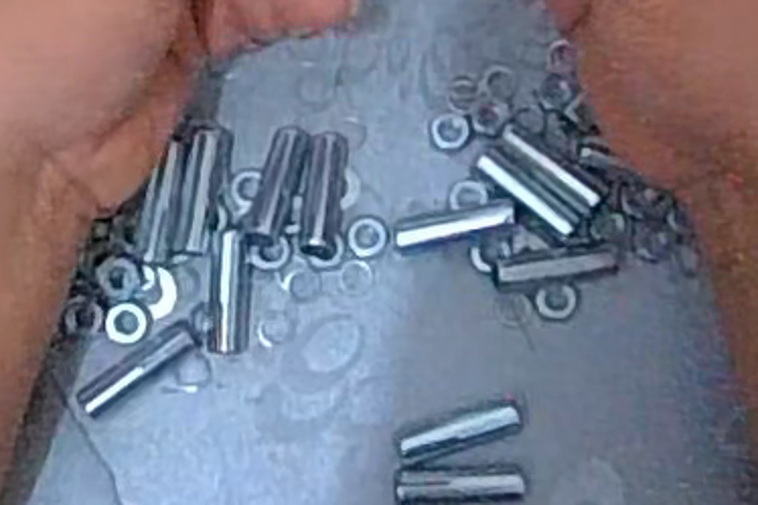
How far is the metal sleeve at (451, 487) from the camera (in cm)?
37.3
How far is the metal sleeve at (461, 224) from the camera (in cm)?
38.7
